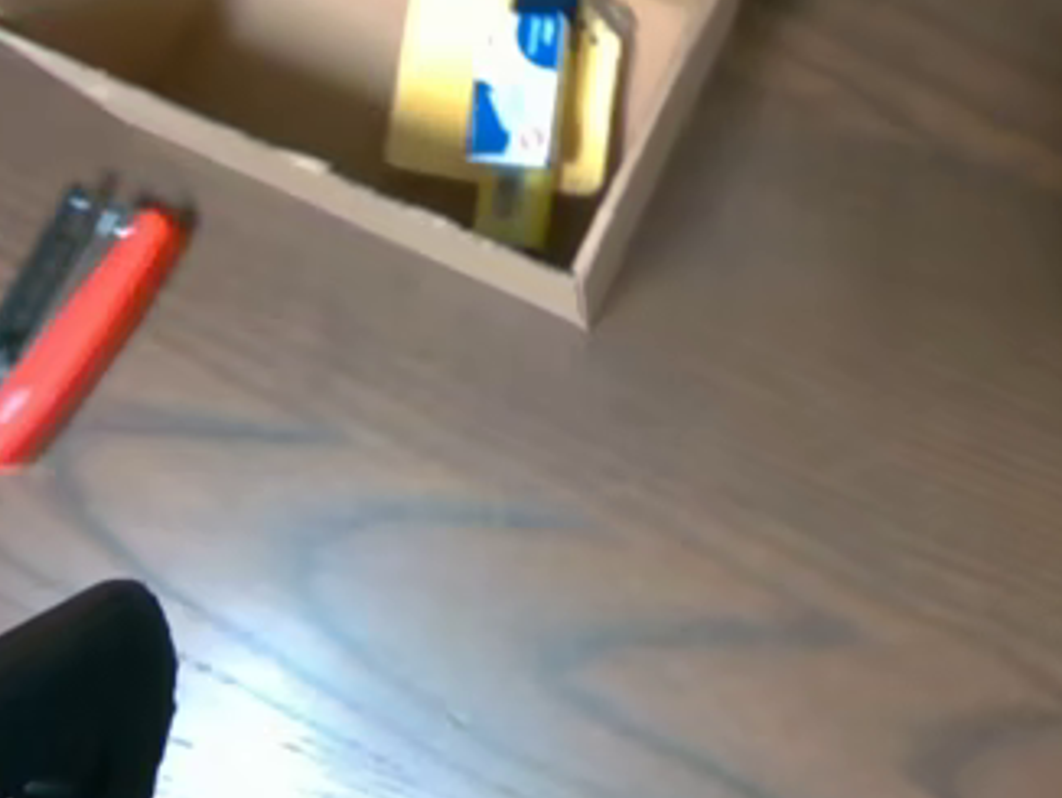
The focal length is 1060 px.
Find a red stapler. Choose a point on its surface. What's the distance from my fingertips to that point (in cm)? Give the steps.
Where the fingertips would meet: pixel (669, 664), depth ≈ 9.5 cm
Red stapler: pixel (105, 252), depth ≈ 37.0 cm
Forward = object depth − fingertip depth = 37.0 − 9.5 = 27.5 cm
Right of the fingertips ≈ -19.9 cm
Down from the fingertips ≈ -4.3 cm
Straight-line distance = √(forward² + right² + down²) = √(27.5² + (-19.9)² + (-4.3)²) = 34.2 cm
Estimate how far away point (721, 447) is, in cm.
38.6
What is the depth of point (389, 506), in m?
0.38
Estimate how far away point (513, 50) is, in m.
0.36
